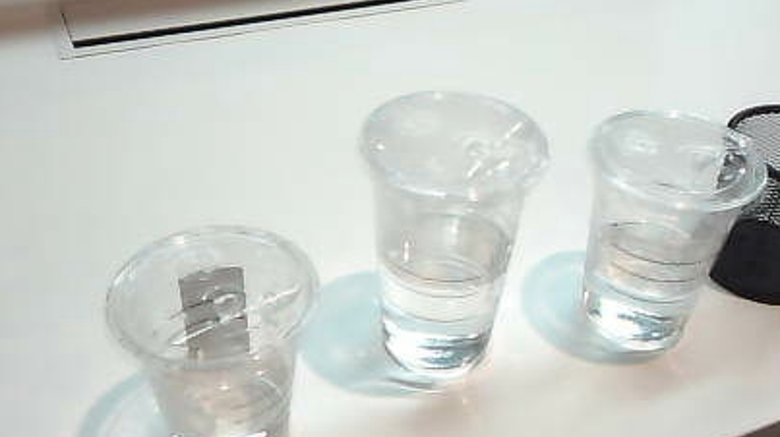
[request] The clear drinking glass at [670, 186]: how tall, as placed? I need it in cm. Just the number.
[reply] 12.9
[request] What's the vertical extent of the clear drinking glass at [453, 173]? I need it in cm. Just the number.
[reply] 14.9
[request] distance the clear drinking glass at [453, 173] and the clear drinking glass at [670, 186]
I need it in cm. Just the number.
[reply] 12.0
